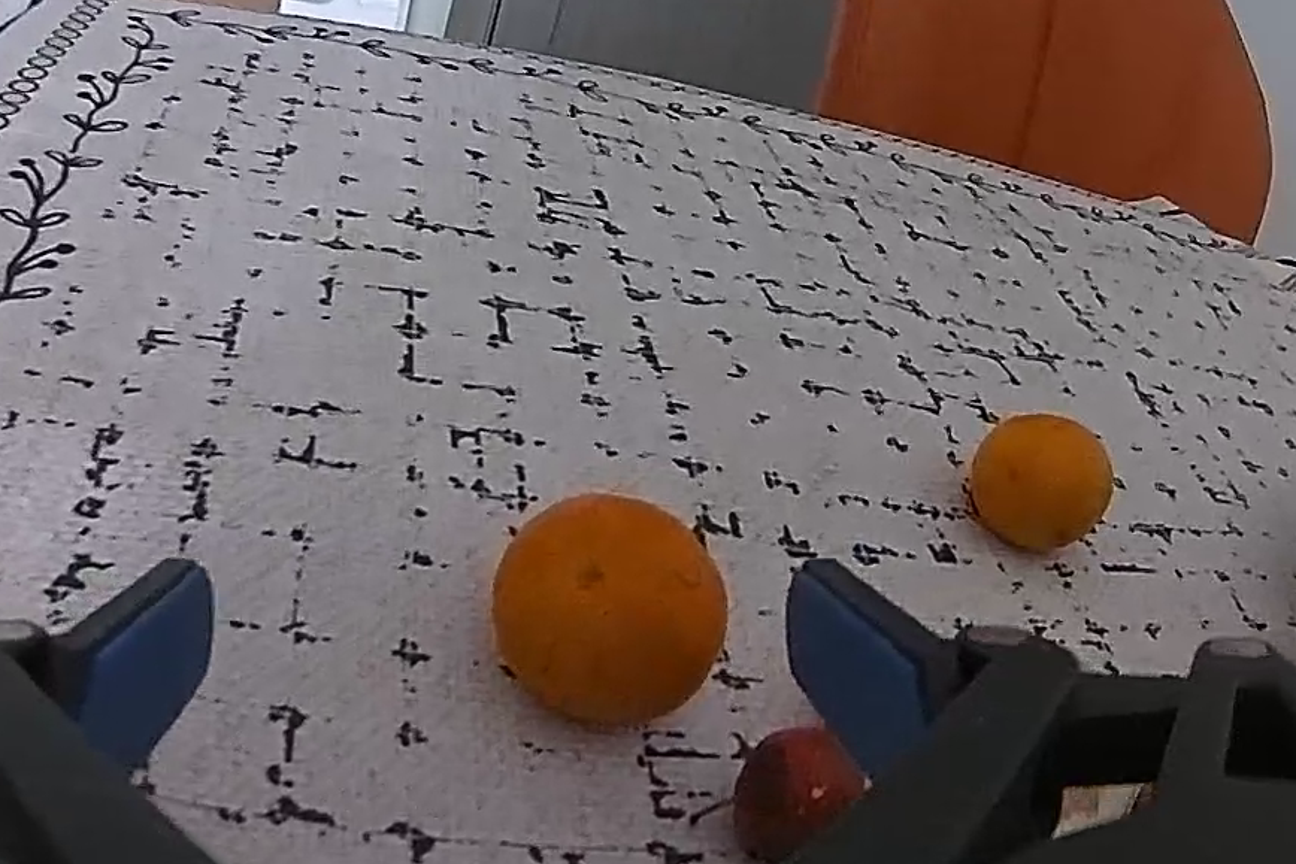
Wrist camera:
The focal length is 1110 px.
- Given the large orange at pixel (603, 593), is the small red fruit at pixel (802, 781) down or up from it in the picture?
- Down
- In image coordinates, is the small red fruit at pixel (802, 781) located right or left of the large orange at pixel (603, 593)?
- Right
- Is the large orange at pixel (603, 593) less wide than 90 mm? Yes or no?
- Yes
